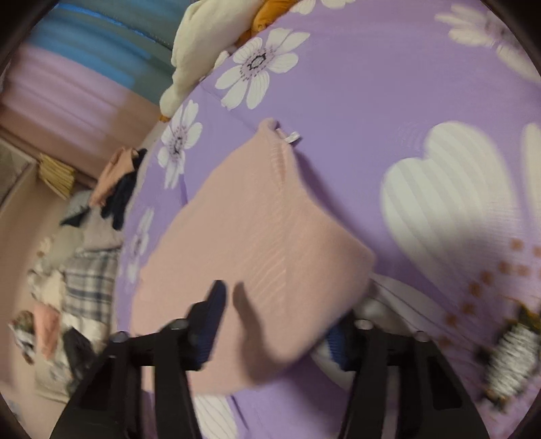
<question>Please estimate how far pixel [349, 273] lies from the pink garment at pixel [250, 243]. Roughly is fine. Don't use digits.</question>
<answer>Eight centimetres.</answer>
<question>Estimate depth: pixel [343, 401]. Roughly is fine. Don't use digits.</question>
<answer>Eight centimetres.</answer>
